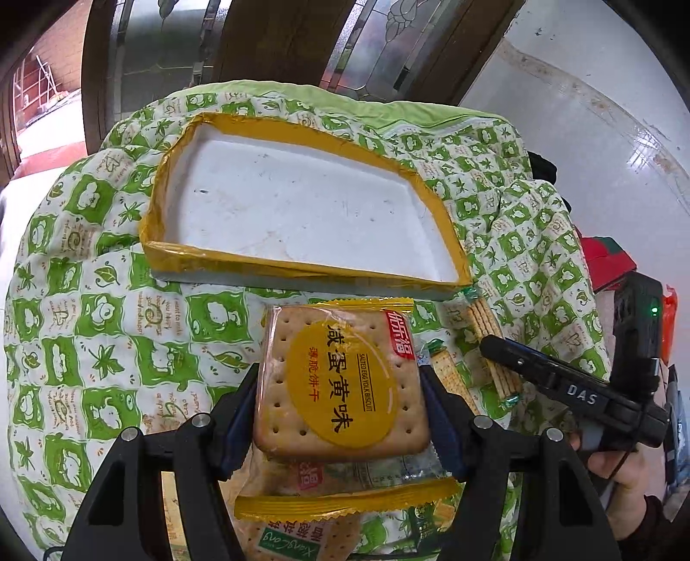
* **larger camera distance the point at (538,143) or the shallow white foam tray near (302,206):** the point at (538,143)
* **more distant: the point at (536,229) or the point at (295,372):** the point at (536,229)
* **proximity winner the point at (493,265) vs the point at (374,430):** the point at (374,430)
